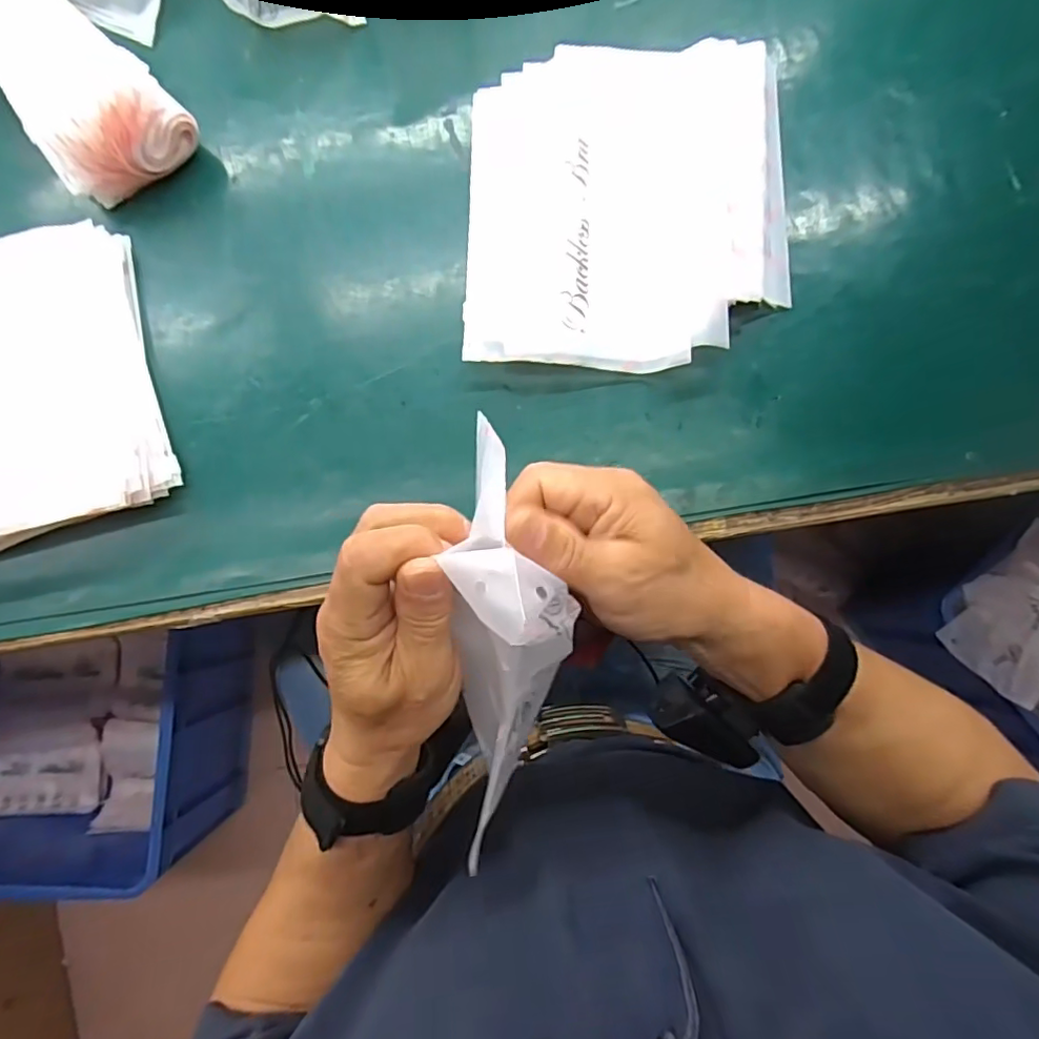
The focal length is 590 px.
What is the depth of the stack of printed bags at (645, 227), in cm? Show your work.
Opposite edges: (624, 48), (624, 374)
True span ~ 22.1 cm
Span in pixels = 374 - 48 = 326 px
Distance from the camera = focal length * true span / span in pixels = 590 * 22.1 / 326 = 40.0 cm
